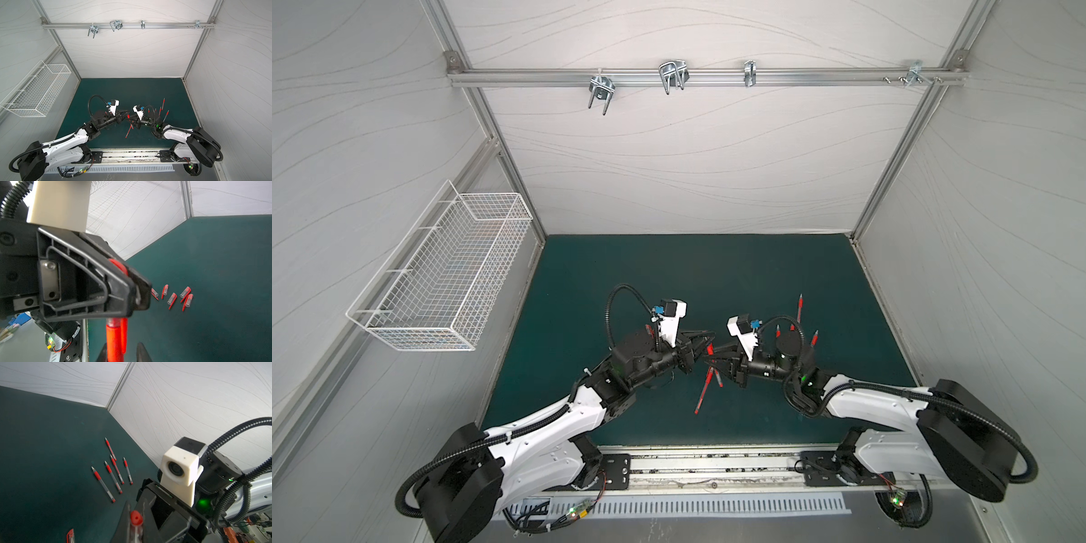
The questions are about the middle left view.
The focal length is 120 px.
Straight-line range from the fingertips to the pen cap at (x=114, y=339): 3.4 centimetres.
